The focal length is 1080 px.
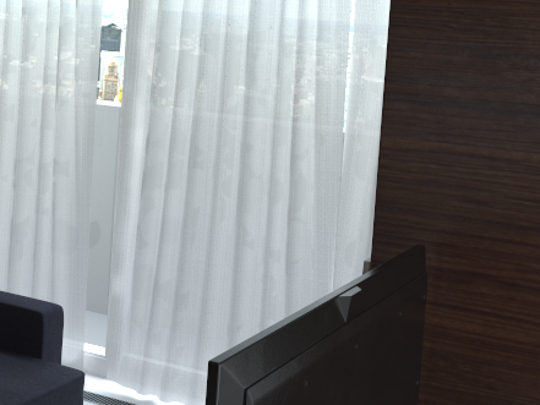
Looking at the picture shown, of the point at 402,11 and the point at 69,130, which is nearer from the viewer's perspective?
the point at 402,11

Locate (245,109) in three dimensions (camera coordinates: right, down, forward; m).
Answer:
(-0.11, -0.42, 4.89)

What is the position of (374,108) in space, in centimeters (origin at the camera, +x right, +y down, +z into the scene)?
(45, -41, 475)

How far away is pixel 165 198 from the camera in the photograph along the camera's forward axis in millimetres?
5133

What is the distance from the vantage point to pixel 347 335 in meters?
2.23

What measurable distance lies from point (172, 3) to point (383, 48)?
3.36 feet

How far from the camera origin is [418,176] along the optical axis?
2939 mm

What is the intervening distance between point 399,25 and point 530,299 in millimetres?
769

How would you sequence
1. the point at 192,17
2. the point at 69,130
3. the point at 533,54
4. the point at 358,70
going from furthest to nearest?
the point at 69,130 > the point at 192,17 > the point at 358,70 > the point at 533,54

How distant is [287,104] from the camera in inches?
192

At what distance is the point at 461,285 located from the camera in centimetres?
293

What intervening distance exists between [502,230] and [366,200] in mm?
1949

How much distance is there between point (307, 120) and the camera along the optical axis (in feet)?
15.9

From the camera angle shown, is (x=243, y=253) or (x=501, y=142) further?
(x=243, y=253)

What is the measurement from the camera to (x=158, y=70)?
503 centimetres

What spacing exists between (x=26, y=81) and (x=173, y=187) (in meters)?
0.99

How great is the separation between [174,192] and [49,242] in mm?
821

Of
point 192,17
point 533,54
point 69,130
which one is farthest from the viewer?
point 69,130

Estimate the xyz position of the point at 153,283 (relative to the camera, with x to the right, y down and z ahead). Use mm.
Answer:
(-556, 384, 5222)

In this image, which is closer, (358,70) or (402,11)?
(402,11)

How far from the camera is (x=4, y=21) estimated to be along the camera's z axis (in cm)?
549

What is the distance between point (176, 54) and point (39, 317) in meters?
1.37

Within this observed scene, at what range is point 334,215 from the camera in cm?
484
